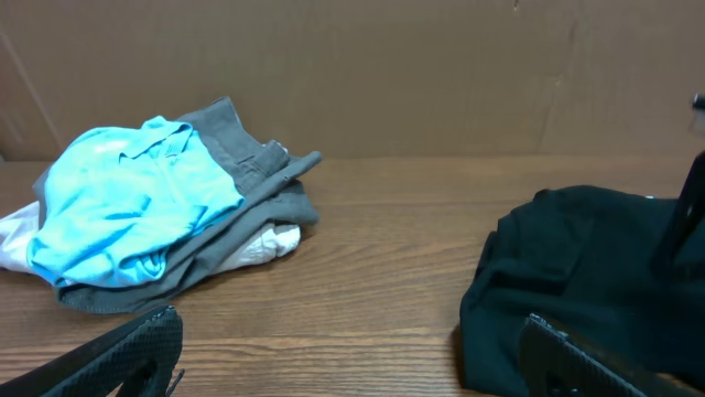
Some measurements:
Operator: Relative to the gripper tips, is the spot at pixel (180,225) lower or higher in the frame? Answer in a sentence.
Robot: In the frame, the spot at pixel (180,225) appears higher than the gripper tips.
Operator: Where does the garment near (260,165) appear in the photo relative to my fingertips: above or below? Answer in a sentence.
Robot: The garment near (260,165) appears above the fingertips in the photo.
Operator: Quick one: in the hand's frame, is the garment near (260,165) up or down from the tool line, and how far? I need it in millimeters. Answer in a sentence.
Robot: You'd move 75 mm down.
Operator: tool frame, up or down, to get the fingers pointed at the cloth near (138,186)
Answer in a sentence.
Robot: You'd move down.
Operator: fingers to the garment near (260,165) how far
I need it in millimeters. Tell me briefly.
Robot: Something like 344 mm.
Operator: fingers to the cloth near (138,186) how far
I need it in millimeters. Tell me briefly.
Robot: Something like 319 mm.
